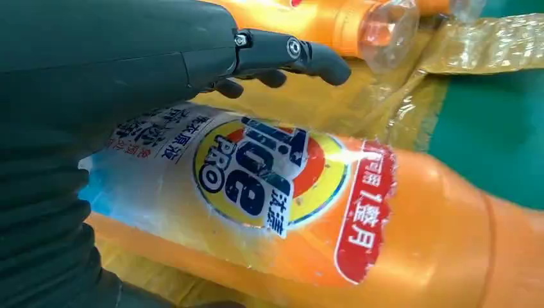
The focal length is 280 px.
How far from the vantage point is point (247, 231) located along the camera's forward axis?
114 mm

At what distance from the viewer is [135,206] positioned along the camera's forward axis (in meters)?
0.126

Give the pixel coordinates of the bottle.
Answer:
[359, 212]

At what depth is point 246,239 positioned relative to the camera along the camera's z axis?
114 millimetres
